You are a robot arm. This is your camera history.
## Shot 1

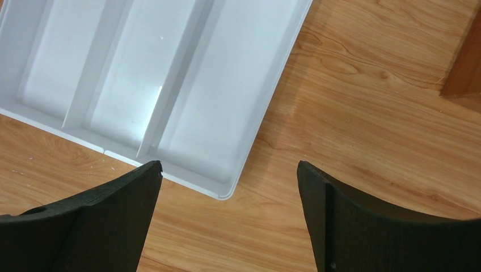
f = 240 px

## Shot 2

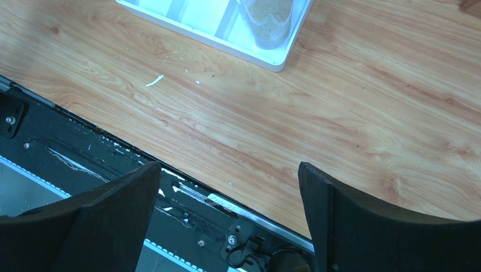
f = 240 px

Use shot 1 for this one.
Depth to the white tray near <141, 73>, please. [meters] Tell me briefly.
That's 0.271m.
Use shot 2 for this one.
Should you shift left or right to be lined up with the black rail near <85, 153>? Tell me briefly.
From what I can see, left.
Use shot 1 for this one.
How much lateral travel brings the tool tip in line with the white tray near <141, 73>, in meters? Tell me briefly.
Around 0.102m to the left.
